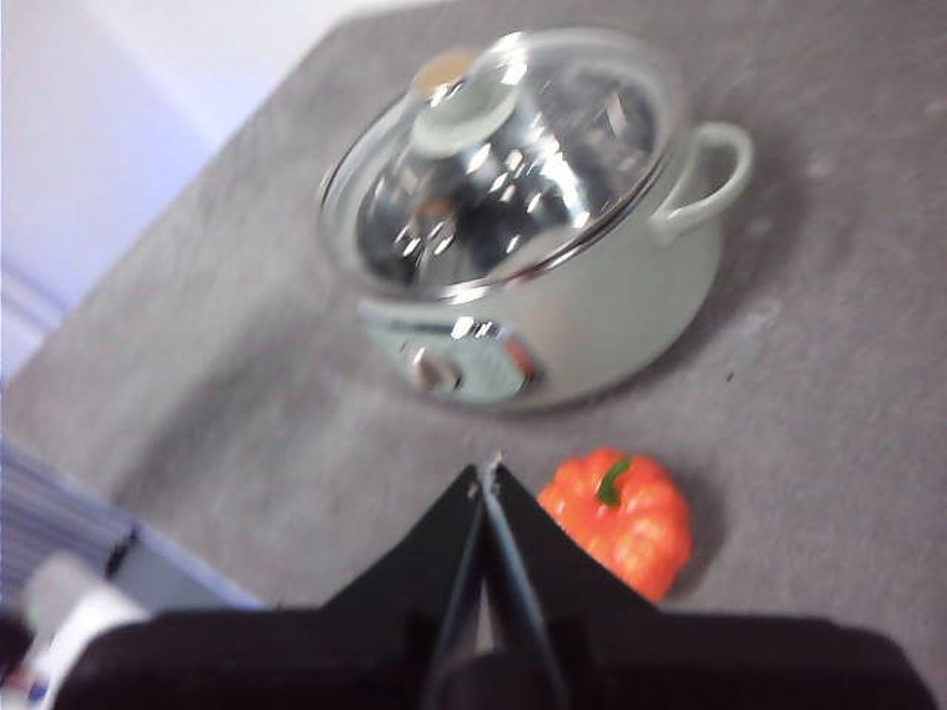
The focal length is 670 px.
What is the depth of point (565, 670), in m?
0.07
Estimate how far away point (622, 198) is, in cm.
33.3
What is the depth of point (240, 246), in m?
0.75
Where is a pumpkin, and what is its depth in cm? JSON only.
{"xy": [623, 515], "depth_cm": 33.3}
